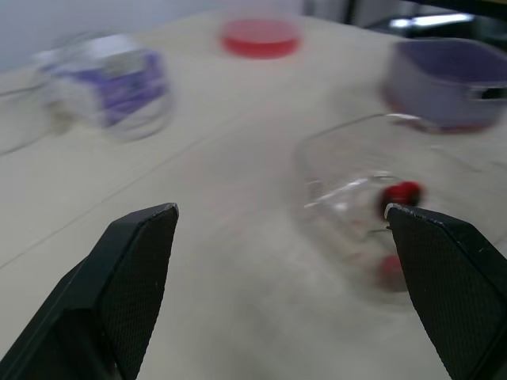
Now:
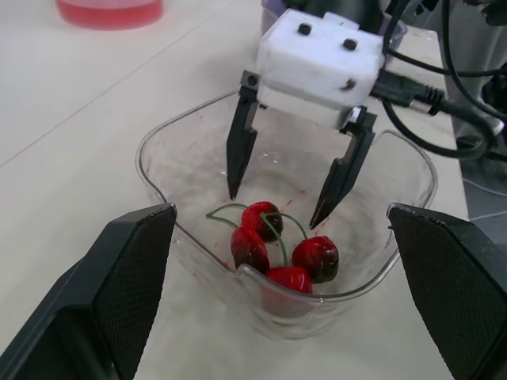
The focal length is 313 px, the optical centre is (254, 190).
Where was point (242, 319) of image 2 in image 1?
[351, 292]
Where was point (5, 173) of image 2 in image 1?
[185, 157]
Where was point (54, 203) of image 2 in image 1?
[217, 183]
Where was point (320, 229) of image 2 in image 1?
hidden
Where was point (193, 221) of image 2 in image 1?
[317, 214]
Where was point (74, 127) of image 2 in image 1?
[230, 131]
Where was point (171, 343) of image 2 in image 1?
[296, 294]
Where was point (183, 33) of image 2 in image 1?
[314, 65]
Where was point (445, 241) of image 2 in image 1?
on the gripper
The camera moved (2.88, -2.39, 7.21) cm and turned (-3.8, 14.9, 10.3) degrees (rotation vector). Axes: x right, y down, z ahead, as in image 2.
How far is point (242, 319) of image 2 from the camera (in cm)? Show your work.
Match in image 1: (351, 292)
Lens distortion: small
Without the rotation = (351, 292) rotated by (3.8, -14.9, -10.3) degrees = (280, 254)
Parallax in y = 254 - 319 = -65 px
Pixels from centre = 254 - 190 = 64 px
Depth = (focal length * move down - pixels from centre * move ahead) / parallax = (313 * (-2.39) - 64 * 7.21) / (-65) = (-748.07 - 461.44) / (-65) = -1209.51 / (-65) = 18.6 cm
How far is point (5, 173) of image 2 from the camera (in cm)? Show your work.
Match in image 1: (185, 157)
Lens distortion: too large to triangulate
Depth ≈ 25.4 cm
